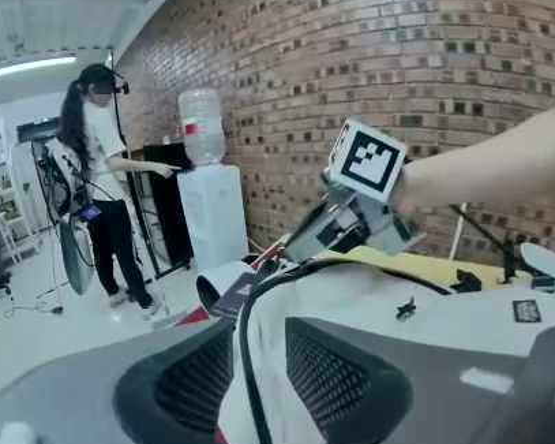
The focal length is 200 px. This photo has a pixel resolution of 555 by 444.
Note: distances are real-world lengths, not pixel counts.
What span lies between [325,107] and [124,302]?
71.23 inches

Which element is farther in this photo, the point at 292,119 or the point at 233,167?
the point at 233,167

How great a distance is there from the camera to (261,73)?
1.011m

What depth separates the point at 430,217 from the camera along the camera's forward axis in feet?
2.701

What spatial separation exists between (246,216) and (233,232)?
257 millimetres

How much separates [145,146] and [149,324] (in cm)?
123.9

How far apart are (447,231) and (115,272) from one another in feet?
7.987

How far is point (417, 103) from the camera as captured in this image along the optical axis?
68.7 centimetres

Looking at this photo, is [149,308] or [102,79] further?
[149,308]

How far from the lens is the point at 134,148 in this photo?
2375mm

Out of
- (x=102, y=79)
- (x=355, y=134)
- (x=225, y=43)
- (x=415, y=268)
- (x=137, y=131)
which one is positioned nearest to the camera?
(x=355, y=134)

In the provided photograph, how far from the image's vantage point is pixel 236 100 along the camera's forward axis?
117.6 centimetres

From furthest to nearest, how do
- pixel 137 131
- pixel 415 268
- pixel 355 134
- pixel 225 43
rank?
1. pixel 137 131
2. pixel 225 43
3. pixel 415 268
4. pixel 355 134

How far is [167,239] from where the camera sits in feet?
5.032

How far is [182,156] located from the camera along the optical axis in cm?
146.8

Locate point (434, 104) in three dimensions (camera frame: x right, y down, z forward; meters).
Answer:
(0.628, -0.454, 0.654)

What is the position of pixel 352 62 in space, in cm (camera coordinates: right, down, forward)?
(34.5, -69.7, 75.7)

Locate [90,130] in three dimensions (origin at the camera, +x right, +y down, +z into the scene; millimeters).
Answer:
(-908, -456, 726)

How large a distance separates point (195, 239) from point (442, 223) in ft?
4.462

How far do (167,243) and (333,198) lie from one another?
162.7 centimetres

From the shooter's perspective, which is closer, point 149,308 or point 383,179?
point 383,179

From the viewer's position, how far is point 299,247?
26.1 cm

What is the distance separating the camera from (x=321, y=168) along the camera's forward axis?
3.424 feet
